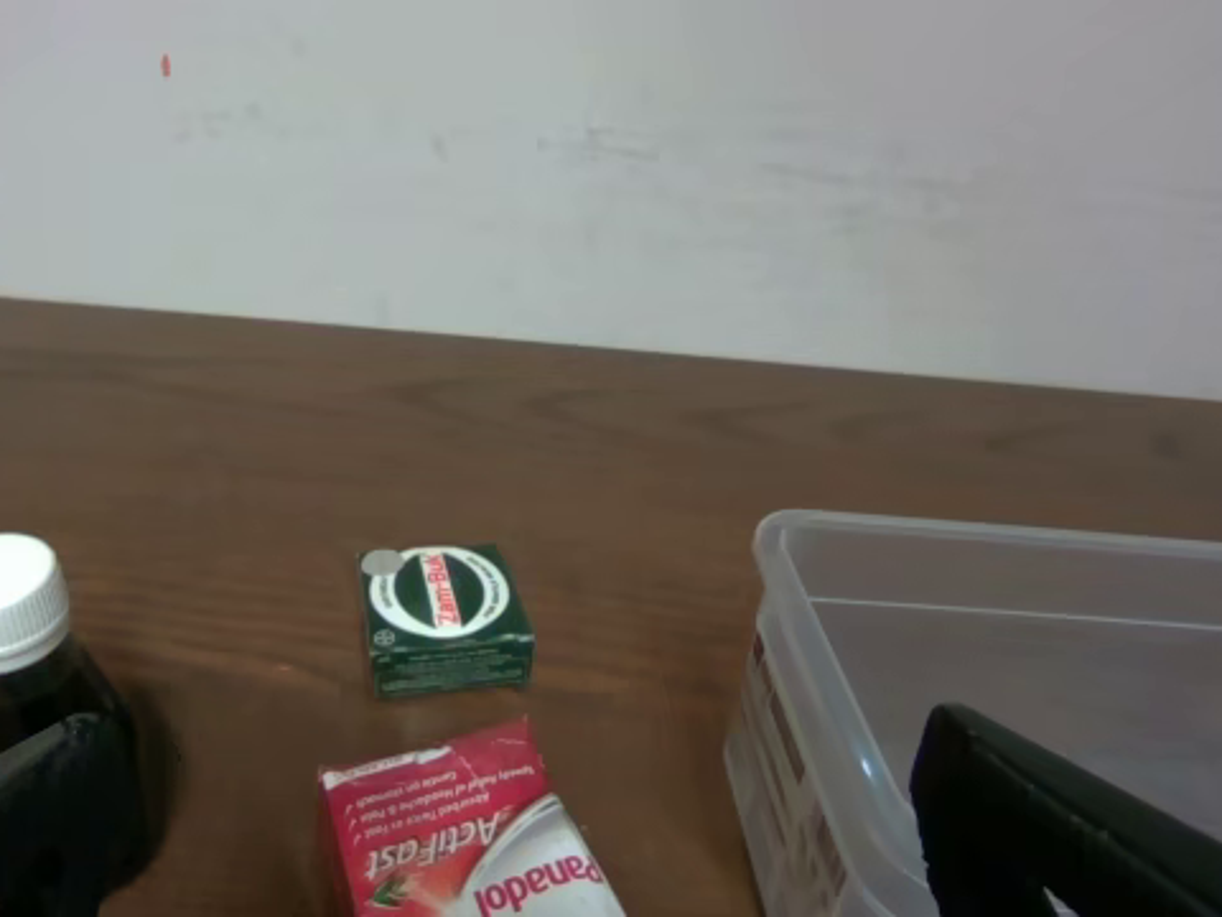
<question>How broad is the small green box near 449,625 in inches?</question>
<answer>2.5</answer>
